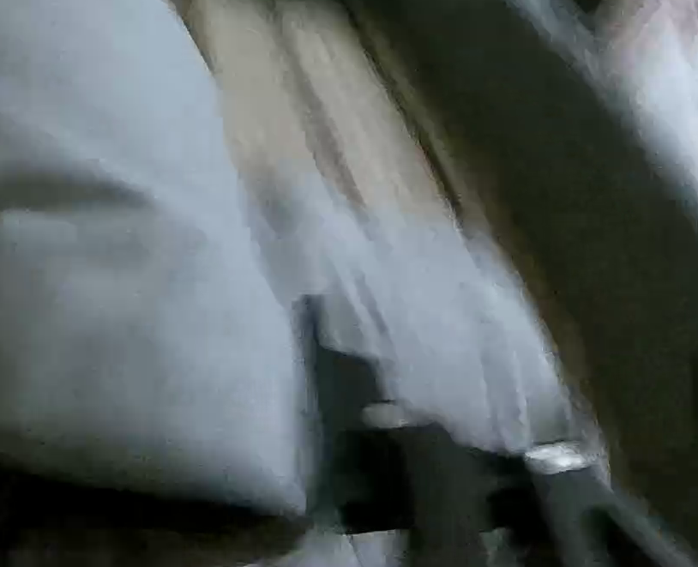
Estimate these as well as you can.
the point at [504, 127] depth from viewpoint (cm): 70
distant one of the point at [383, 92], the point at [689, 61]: point at [689, 61]
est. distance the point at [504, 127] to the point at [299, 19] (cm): 38
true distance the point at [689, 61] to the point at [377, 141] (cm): 313
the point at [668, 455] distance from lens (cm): 48
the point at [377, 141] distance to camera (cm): 67
